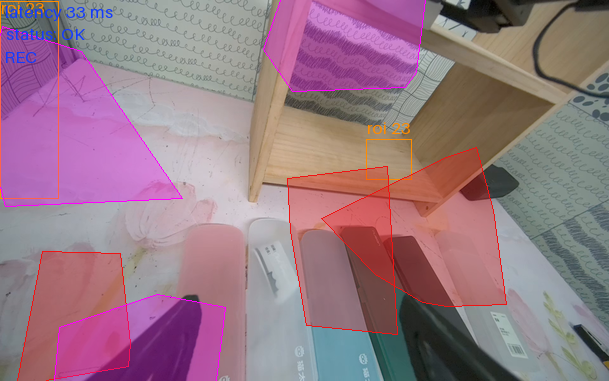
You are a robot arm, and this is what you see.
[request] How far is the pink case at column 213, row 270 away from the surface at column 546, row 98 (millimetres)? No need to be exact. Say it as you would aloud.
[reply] four hundred eighty-seven millimetres
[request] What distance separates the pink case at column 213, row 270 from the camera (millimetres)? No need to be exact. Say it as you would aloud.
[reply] two hundred sixty-two millimetres
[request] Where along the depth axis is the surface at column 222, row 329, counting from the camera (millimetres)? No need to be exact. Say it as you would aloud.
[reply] two hundred twenty-nine millimetres
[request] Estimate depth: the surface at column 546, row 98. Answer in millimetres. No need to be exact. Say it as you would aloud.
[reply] two hundred eighty-nine millimetres
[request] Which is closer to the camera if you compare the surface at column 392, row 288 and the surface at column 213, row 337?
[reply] the surface at column 213, row 337
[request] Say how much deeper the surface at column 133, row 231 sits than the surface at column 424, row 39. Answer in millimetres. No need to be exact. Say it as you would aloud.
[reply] sixty-four millimetres
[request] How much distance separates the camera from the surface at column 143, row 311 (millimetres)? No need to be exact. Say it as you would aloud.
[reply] two hundred thirty millimetres
